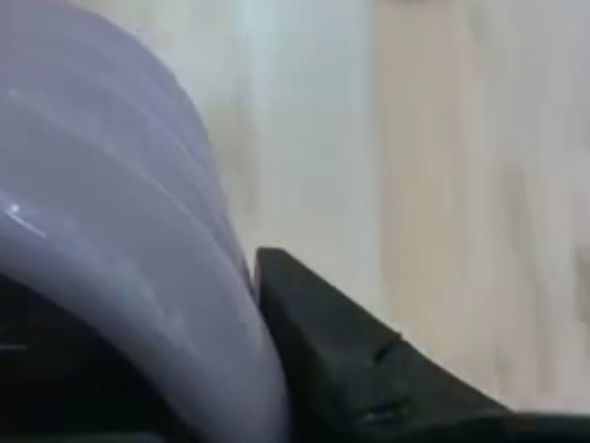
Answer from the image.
Which has more distance from the camera: the point at (377,355) or the point at (302,237)? Reply in plain English.
The point at (302,237) is farther.

Which has more distance from the camera: the point at (482,185) or the point at (364,371)? Reply in plain English.
The point at (482,185) is farther.

Which has more distance from the camera: the point at (39,237) or the point at (259,19)? Reply in plain English.
The point at (259,19) is farther.

distance from camera to the point at (94,191)? Reply in plain English.
7.7 cm from the camera.

